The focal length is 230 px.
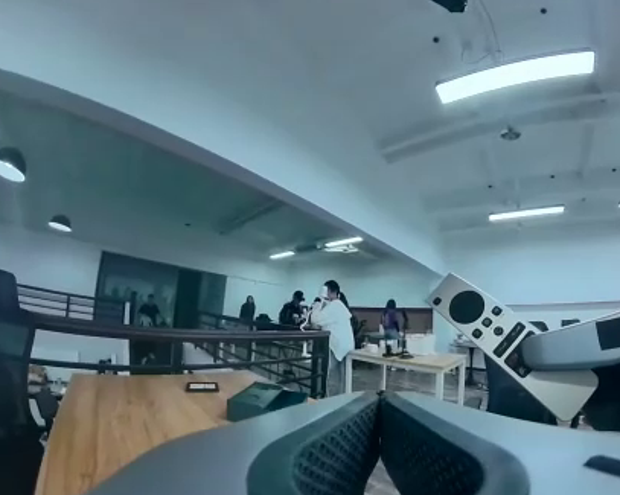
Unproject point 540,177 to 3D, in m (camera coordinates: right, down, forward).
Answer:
(3.942, -1.470, 2.758)

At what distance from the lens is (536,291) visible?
332.1 centimetres

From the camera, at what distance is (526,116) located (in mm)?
1930

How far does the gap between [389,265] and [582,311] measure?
16.699 feet

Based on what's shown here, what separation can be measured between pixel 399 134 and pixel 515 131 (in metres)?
1.775

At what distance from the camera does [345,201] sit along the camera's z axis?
108.34 inches

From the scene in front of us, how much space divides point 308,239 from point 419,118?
510.4cm

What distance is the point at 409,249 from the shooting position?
3.735 meters

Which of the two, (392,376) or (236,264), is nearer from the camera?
(392,376)

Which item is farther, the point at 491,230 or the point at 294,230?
the point at 294,230

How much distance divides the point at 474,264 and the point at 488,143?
307.3 centimetres

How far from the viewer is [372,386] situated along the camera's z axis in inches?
132.67

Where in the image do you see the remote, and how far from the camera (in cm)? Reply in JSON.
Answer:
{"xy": [483, 320], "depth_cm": 14.7}

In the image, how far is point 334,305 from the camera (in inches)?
105.78

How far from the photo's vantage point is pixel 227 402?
2.549 feet

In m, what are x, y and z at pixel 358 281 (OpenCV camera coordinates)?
(1.463, 1.018, 6.864)

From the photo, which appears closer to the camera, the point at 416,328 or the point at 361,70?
the point at 361,70

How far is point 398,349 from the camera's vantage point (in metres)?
2.476
